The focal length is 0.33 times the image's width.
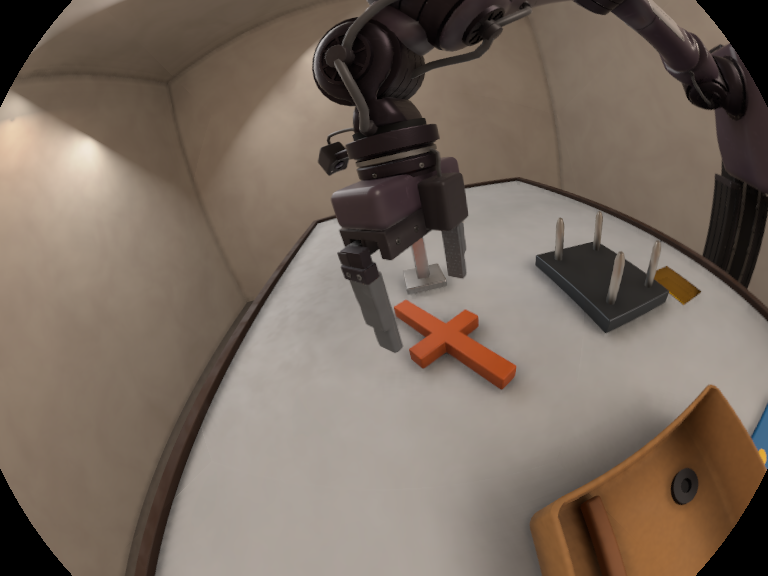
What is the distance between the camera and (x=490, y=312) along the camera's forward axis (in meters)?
0.273

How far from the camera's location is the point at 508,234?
0.437 m

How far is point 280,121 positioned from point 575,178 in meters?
2.488

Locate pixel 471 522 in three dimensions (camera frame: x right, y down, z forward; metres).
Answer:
(0.055, 0.146, 0.105)

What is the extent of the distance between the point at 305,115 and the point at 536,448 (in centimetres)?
215.7

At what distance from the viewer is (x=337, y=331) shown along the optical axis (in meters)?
0.315

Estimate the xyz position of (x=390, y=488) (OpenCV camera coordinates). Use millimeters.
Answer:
(5, 140, 140)

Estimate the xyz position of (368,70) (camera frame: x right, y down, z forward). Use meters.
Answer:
(-0.009, -0.129, 0.113)

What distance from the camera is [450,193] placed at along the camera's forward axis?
0.513ft

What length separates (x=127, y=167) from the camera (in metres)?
0.979

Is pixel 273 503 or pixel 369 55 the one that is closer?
pixel 369 55

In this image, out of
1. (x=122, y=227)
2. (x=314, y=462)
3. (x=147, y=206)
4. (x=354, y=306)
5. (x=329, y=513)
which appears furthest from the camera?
(x=147, y=206)

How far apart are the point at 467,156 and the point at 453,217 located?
2.012m

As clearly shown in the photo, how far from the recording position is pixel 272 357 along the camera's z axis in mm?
298

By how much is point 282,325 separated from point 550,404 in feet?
1.143

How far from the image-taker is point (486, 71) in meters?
1.407

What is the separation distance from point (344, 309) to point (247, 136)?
6.780 feet

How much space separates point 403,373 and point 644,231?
1.819 ft

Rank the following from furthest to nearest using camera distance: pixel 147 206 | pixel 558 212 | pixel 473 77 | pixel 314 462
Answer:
pixel 473 77, pixel 147 206, pixel 558 212, pixel 314 462

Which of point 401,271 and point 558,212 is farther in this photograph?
point 558,212

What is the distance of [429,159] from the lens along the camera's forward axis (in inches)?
6.10

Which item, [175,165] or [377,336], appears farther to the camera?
[175,165]

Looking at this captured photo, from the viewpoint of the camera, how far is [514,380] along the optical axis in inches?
7.49
